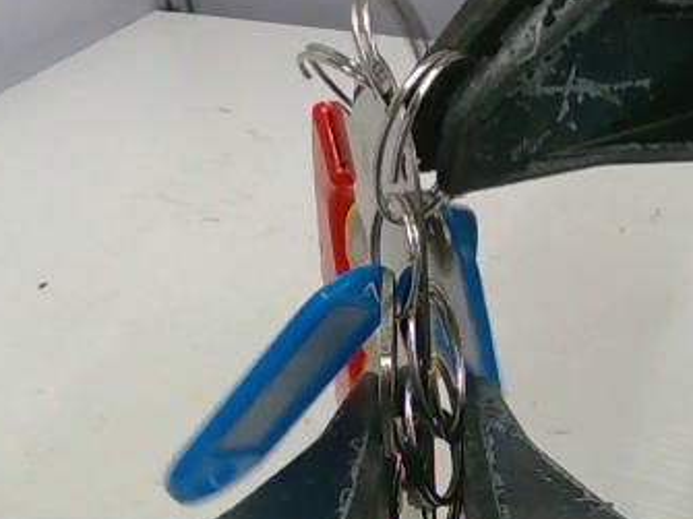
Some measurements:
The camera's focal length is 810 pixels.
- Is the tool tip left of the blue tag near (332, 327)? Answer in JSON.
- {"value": false}
